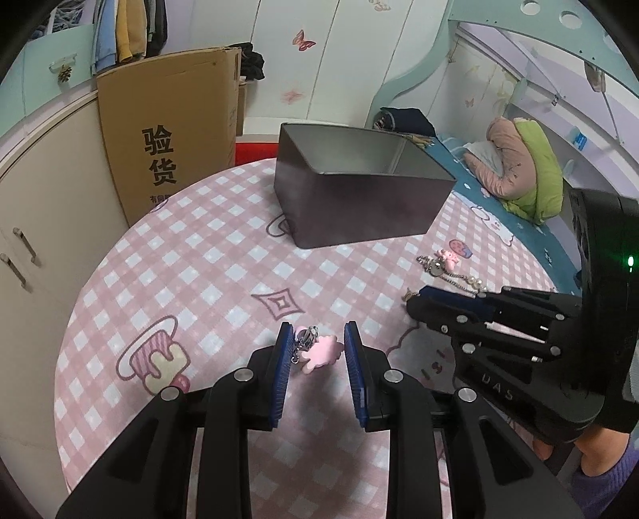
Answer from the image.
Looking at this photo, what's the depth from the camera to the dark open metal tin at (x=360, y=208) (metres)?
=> Roughly 0.177 m from the viewpoint.
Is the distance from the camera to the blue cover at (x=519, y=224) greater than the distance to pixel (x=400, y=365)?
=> yes
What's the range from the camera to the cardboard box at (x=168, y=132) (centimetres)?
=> I'd say 56.7 cm.
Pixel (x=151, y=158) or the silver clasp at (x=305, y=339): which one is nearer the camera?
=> That's the silver clasp at (x=305, y=339).
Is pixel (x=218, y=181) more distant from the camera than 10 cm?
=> yes
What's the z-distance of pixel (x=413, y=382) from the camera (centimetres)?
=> Its depth is about 7.4 cm.
